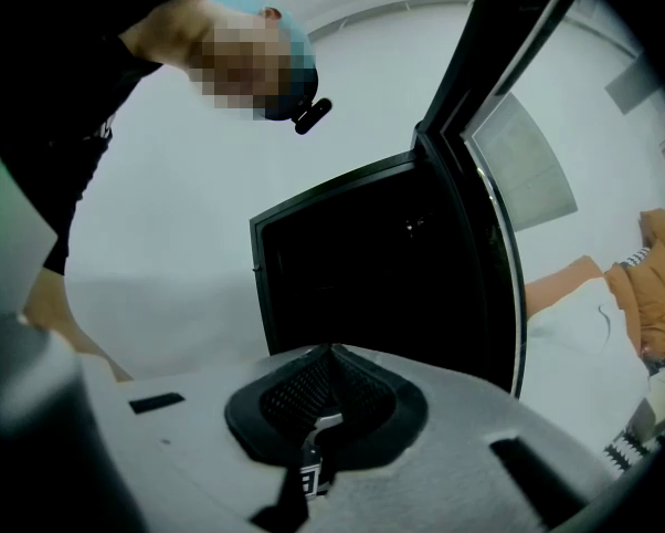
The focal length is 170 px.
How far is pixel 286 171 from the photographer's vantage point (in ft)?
2.413

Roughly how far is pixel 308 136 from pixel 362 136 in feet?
0.946

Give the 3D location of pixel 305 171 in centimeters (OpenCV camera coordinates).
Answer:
(-12.3, -43.4, 69.9)

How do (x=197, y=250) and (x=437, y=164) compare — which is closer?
(x=437, y=164)

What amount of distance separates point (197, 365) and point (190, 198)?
23.77 inches

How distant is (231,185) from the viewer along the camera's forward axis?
67.1 cm

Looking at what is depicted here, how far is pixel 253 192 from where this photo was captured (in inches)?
29.98

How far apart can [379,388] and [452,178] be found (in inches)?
8.39

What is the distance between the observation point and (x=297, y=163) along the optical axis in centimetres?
71.6

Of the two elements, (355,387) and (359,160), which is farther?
(359,160)

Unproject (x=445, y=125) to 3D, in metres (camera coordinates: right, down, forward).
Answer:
(0.130, -0.160, 0.134)

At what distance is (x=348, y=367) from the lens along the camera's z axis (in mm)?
85

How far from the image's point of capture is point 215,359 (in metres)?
0.471

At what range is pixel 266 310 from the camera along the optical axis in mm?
310

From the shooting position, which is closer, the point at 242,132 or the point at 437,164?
the point at 437,164

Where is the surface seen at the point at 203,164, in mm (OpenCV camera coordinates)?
(-565, -449, 551)

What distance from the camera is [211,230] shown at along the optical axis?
0.562m

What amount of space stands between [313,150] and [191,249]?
0.669 metres

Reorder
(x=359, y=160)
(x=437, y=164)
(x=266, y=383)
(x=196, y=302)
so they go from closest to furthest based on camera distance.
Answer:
(x=266, y=383), (x=437, y=164), (x=196, y=302), (x=359, y=160)

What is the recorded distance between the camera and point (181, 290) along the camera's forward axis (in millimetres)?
434

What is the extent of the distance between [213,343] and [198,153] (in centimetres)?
79.4

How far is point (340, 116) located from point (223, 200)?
0.675 meters

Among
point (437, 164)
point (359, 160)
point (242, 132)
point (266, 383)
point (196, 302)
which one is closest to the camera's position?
point (266, 383)
